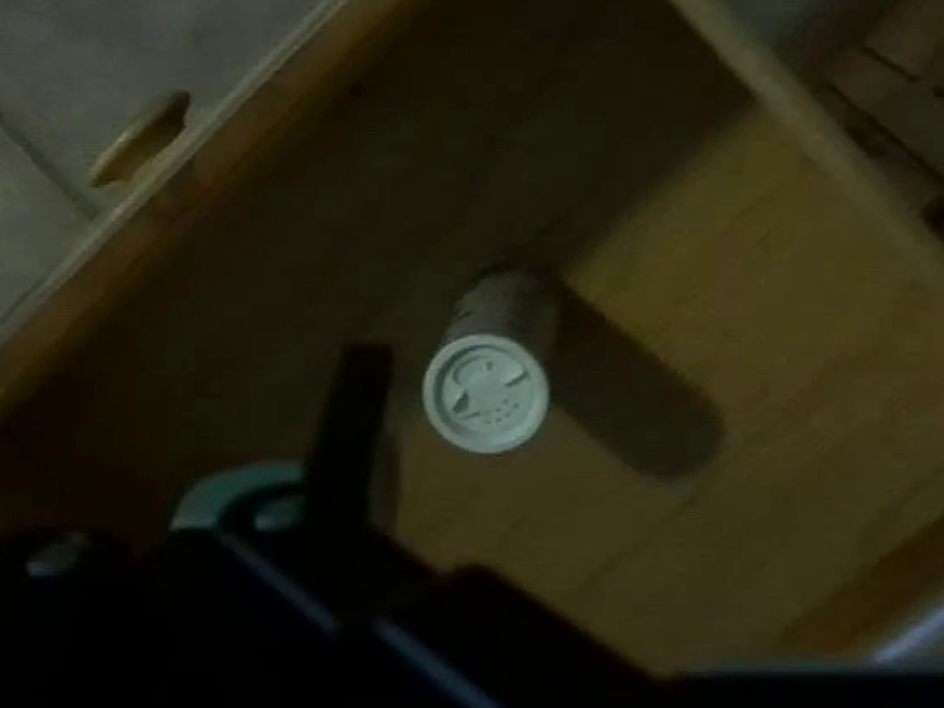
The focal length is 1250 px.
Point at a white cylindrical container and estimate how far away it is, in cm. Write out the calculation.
Location: (484, 389)
Edge pixels: (434, 354), (545, 365)
Span in the image = sqrt((545 - 434)^2 + (365 - 354)^2) = 112 px
Physical span ≈ 3.4 cm
Distance = focal length * physical span / span in the image = 1250 * 3.4 / 112 = 37.9 cm
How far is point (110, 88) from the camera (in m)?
1.15
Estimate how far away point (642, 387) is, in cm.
49.6
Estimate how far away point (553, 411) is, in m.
0.50
